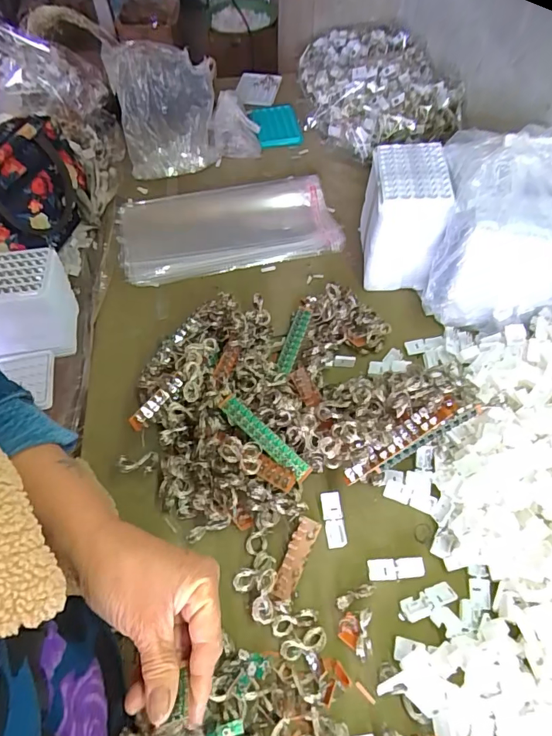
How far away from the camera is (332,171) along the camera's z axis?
83.7cm

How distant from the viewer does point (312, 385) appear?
0.56 meters

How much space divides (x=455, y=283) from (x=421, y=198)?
111 mm

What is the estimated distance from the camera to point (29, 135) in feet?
2.25

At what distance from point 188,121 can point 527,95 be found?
54.8 centimetres

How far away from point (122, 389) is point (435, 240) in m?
0.46

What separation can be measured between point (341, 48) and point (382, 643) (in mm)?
1062

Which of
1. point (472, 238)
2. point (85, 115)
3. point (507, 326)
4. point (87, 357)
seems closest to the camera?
point (472, 238)

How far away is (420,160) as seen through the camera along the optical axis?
23.05 inches

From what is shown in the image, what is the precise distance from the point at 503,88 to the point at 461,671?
2.542 feet

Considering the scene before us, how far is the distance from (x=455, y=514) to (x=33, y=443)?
40.1 centimetres

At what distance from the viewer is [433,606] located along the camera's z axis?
437mm

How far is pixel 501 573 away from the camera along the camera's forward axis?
17.61 inches

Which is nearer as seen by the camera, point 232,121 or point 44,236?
point 44,236

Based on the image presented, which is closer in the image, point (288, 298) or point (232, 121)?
point (288, 298)

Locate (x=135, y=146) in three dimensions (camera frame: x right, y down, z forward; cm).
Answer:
(-24.6, -38.8, 79.1)

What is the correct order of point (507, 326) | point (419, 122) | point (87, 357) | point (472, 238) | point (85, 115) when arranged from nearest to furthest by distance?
point (472, 238)
point (507, 326)
point (87, 357)
point (419, 122)
point (85, 115)

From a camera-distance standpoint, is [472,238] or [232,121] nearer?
[472,238]

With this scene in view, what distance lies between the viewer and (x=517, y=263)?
0.53m

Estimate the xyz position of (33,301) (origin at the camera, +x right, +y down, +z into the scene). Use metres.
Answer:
(-0.316, -0.087, 0.590)

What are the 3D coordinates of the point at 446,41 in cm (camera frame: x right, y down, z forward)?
(32.4, -62.0, 85.9)

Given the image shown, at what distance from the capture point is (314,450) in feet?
1.61

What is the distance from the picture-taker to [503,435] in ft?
1.65
